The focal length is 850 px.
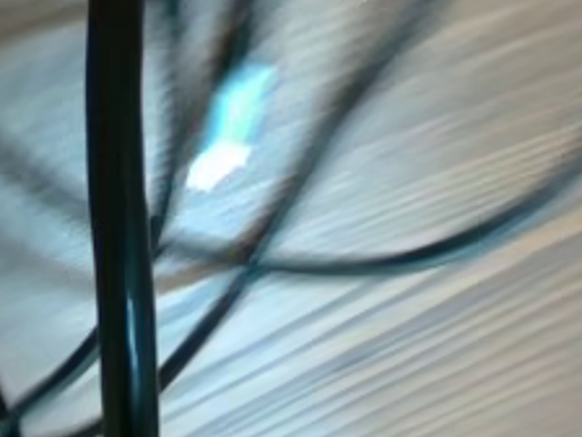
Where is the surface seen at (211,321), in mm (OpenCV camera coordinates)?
(-22, 27, 226)

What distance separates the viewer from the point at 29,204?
0.620 feet

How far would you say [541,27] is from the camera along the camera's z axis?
8.09 inches

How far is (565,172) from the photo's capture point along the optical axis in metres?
0.23

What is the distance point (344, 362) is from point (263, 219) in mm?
60

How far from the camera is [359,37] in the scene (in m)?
0.19

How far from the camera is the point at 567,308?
26.3 cm

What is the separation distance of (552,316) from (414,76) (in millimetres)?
99

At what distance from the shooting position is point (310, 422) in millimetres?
260

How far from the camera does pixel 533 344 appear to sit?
268 mm

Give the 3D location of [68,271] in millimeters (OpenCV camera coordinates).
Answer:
(-55, 13, 203)

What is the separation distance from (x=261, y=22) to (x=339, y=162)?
0.141ft

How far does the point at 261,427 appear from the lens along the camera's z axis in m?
0.25

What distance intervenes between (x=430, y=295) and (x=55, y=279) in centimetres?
10.4

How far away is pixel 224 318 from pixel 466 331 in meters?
0.07

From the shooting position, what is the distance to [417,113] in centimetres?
20.8

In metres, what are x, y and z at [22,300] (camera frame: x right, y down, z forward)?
(-0.067, 0.020, 0.203)

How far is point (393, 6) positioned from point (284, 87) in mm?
29
